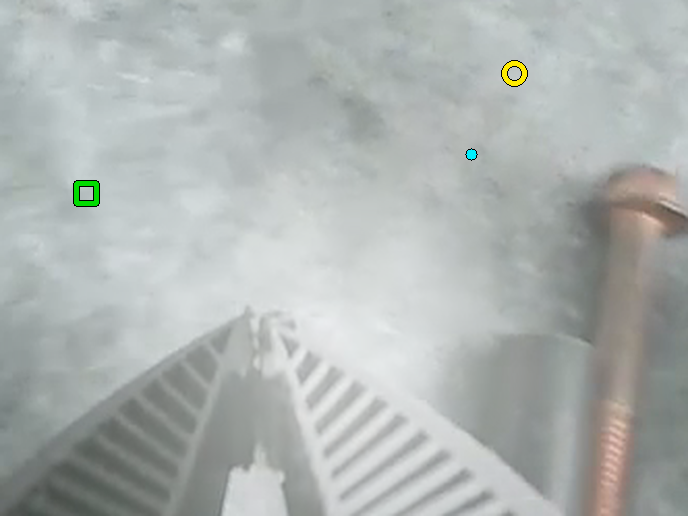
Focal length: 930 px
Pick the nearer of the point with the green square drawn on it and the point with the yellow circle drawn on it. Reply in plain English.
The point with the green square drawn on it is in front.
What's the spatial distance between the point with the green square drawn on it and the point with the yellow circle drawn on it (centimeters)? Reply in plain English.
They're about 9.1cm apart.
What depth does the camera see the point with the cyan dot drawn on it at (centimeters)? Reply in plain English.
Approximately 18.7cm.
